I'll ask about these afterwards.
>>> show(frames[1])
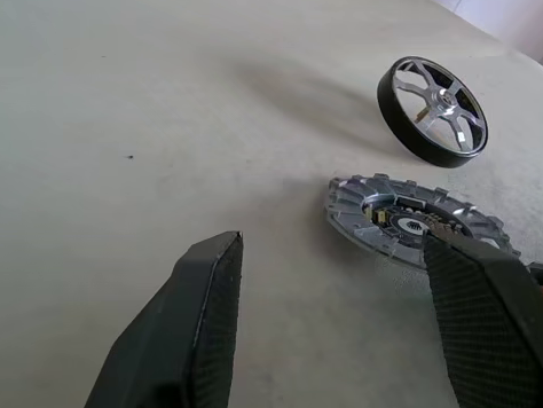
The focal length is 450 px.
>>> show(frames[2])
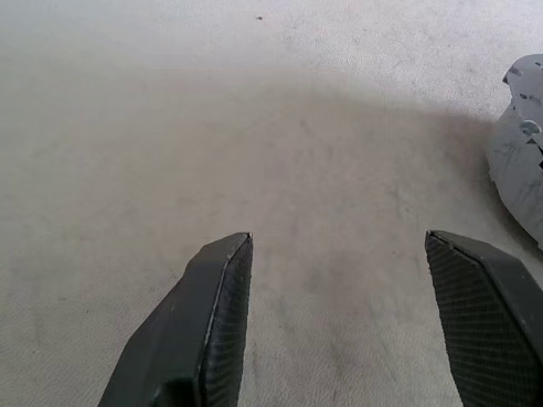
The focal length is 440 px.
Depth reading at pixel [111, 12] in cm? About 18.0 cm.
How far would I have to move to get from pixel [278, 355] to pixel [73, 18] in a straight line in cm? About 15.1 cm.
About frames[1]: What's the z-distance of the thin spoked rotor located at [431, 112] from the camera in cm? About 26.0 cm.
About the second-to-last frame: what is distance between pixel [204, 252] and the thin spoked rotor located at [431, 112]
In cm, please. About 21.3 cm.
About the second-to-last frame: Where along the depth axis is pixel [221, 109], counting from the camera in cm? About 23.5 cm.
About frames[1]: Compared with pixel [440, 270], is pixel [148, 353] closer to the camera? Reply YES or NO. YES.
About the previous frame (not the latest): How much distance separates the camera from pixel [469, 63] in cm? About 42.4 cm.
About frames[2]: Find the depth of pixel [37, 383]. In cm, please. About 9.3 cm.
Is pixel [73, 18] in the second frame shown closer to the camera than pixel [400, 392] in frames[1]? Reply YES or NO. NO.
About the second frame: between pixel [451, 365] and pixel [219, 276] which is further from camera Pixel [451, 365].
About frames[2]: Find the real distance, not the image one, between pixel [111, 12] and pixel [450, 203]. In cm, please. About 15.2 cm.
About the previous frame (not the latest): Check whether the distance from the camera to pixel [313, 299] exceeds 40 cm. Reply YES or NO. NO.
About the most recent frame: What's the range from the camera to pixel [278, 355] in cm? About 10.4 cm.
